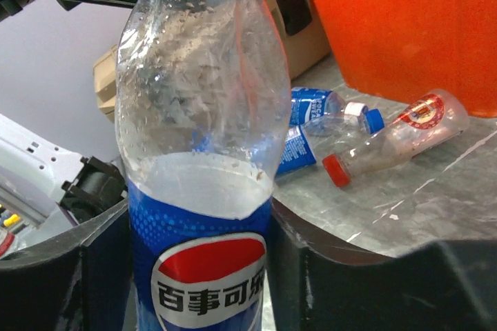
finger-to-blue-labelled bottle near (203,84) gap: 72 mm
